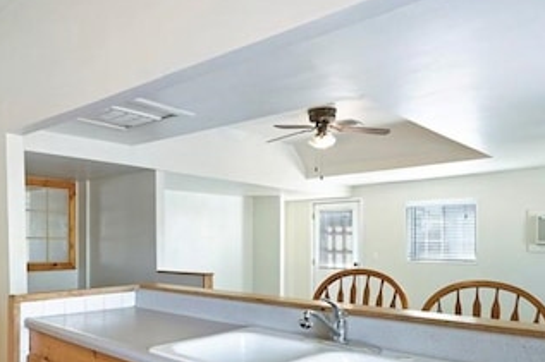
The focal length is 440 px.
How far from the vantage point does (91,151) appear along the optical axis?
331cm

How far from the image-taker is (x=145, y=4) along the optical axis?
1746 mm

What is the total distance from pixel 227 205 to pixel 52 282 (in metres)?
3.05

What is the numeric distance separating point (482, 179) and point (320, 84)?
429 cm

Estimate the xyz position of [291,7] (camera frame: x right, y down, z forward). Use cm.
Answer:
(3, -47, 137)

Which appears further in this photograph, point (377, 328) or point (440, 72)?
point (440, 72)

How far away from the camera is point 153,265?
3762mm

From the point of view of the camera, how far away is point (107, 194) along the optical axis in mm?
4261

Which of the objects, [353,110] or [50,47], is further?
[353,110]

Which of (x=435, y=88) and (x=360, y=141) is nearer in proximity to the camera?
(x=435, y=88)

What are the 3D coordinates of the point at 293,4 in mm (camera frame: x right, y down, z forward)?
(35, -481, 1370)

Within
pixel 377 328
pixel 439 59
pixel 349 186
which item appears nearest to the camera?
pixel 377 328

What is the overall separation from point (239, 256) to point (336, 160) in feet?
6.68

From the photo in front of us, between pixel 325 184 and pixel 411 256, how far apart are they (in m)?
1.54

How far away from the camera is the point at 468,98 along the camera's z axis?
3.16 meters

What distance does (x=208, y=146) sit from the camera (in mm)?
4507

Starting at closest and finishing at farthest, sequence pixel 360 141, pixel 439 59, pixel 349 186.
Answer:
pixel 439 59, pixel 360 141, pixel 349 186

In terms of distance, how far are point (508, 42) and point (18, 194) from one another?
2.64m

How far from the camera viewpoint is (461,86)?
2.93 m

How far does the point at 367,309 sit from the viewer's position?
1649mm

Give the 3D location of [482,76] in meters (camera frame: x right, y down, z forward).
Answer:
(1.06, -0.52, 2.79)

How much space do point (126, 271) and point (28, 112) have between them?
206 cm

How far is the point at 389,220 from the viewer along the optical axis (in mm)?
6781
